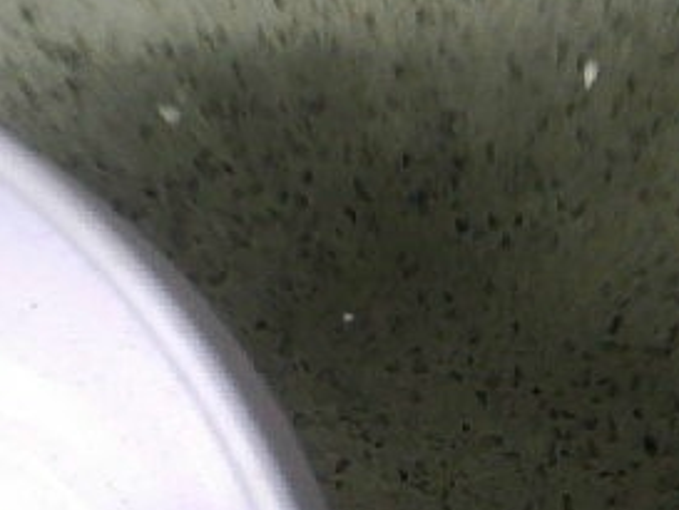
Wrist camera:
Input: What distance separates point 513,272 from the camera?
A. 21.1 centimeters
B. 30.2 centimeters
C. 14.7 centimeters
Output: A
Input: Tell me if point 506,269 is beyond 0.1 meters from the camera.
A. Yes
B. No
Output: A
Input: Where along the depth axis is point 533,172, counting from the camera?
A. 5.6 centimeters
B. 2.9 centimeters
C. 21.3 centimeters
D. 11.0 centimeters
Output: C
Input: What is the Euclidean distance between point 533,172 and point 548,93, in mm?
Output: 14 millimeters
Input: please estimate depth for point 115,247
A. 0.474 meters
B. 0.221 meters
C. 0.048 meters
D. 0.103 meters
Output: D
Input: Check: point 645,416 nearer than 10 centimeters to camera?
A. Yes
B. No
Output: B
